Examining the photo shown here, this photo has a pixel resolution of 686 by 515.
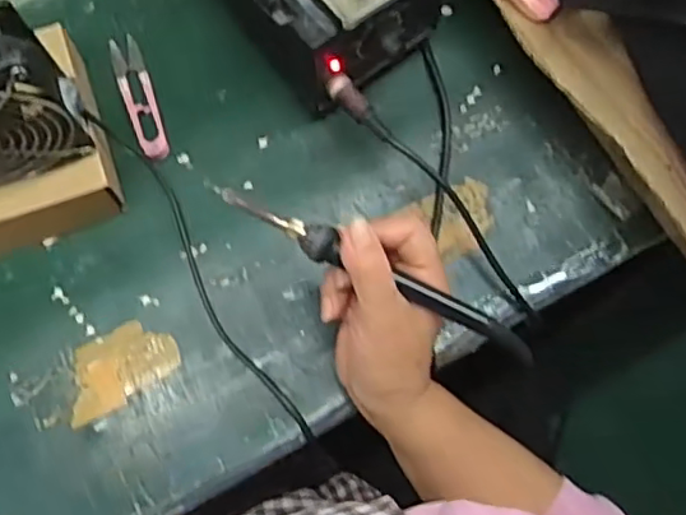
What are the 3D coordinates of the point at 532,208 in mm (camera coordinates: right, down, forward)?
(136, -35, 531)

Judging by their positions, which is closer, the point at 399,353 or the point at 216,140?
the point at 399,353

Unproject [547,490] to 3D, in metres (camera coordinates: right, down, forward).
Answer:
(0.127, 0.145, 0.459)

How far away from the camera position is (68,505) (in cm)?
46.6

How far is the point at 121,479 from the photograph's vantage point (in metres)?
0.47

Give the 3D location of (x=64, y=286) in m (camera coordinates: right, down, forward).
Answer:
(-0.195, 0.020, 0.499)

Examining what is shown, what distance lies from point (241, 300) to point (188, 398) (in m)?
0.08

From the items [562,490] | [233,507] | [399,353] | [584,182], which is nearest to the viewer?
[399,353]

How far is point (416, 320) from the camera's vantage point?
1.401 feet

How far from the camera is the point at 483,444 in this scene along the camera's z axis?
45.6 cm

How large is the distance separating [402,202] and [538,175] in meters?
0.10

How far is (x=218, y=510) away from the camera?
0.67 metres

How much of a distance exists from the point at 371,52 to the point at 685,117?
0.736 ft

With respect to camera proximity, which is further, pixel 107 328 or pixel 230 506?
pixel 230 506

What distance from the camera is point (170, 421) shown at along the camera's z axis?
1.576 ft

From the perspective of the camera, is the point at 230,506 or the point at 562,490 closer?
the point at 562,490

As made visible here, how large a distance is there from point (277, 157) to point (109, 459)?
0.788ft

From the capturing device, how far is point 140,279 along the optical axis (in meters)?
0.50

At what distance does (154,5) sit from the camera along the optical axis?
55.6cm

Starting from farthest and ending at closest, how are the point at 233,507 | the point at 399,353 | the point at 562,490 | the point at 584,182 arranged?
the point at 233,507
the point at 584,182
the point at 562,490
the point at 399,353

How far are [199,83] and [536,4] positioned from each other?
26.3cm

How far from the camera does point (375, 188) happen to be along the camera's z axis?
1.745ft

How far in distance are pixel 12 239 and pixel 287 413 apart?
8.98 inches
